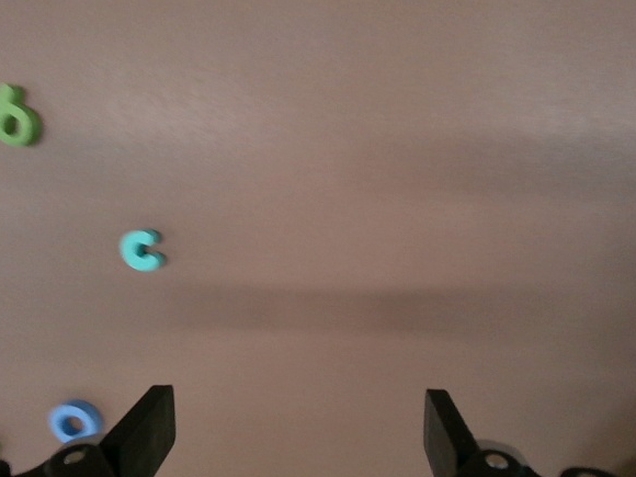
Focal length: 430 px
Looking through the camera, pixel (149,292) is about 0.274 metres away.
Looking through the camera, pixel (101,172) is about 0.260 metres away.
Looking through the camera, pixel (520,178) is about 0.237 metres away.
